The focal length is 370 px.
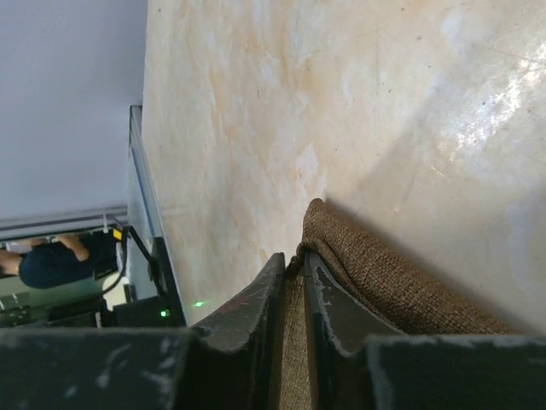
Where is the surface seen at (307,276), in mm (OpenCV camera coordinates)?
(12, 24, 124)

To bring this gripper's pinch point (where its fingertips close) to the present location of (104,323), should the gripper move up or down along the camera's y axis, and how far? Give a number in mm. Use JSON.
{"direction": "down", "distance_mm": 106}

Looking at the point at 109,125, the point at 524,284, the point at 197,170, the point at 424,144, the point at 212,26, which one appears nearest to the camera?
the point at 524,284

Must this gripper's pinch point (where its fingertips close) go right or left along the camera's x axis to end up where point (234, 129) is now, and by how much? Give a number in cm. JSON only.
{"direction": "left", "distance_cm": 3.1}

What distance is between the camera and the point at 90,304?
410 millimetres

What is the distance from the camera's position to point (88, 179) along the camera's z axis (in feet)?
2.204

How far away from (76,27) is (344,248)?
0.454 m

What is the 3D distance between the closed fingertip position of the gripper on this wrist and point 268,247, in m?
0.050

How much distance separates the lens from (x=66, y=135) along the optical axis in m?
0.571

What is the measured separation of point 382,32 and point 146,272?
1.745ft

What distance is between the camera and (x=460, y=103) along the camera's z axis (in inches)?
3.36

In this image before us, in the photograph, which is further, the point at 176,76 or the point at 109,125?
the point at 109,125

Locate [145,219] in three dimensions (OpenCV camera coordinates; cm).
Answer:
(-18.7, 2.2, 56.2)

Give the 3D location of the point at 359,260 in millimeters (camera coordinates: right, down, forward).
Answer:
(28, 18, 116)

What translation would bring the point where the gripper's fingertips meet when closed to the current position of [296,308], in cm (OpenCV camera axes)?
(0.1, 2.2, 0.5)

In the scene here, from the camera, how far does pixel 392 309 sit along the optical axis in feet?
0.343

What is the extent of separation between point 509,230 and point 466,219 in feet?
0.037

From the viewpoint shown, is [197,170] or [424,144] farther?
[197,170]

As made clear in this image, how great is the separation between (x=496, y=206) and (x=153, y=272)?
0.456 metres

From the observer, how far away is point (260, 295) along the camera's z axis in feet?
0.315

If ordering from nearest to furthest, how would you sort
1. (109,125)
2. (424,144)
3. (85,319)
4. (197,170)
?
(424,144)
(197,170)
(85,319)
(109,125)

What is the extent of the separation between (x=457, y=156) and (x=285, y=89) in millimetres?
90

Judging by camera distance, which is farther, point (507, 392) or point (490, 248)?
point (490, 248)

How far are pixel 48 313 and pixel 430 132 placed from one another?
1.391 feet

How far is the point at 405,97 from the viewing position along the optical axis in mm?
100

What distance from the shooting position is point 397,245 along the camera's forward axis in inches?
4.36

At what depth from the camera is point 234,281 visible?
0.840ft
